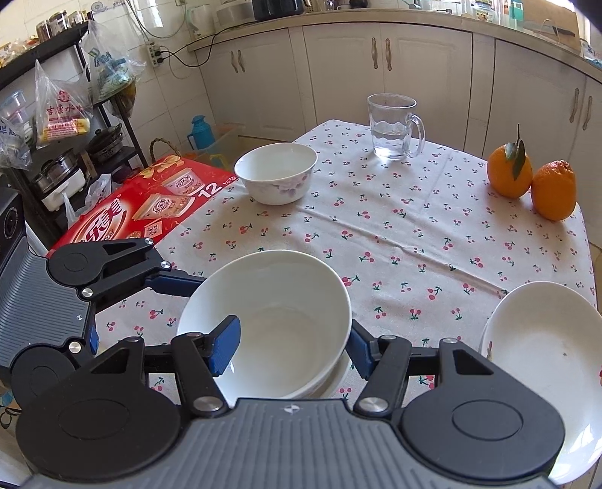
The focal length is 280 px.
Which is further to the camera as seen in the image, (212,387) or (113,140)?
(113,140)

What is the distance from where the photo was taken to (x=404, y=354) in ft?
0.266

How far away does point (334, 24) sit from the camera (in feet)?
2.832

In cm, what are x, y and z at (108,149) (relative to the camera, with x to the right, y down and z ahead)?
(-91.4, -54.1, 110.5)

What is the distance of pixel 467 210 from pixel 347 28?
1033 mm

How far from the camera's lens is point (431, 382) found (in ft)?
0.627

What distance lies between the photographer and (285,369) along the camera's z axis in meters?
0.151

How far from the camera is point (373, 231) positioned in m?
0.316

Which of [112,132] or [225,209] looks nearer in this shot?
[225,209]

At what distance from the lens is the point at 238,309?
7.08 inches

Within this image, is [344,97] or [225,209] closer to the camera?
[225,209]

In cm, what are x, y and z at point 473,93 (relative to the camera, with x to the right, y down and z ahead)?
(68.1, -61.7, 74.4)

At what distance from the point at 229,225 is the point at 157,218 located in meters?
0.186

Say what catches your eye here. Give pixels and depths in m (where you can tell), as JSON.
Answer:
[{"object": "small floral bowl", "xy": [276, 173]}, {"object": "large white bowl", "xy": [271, 319], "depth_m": 0.176}, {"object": "red carton", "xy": [139, 203], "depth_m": 0.511}]

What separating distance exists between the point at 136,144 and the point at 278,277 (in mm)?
1315

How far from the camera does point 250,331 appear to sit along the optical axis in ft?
0.572

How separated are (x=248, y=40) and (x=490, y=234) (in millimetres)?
1487

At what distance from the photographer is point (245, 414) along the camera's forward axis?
2.00 inches
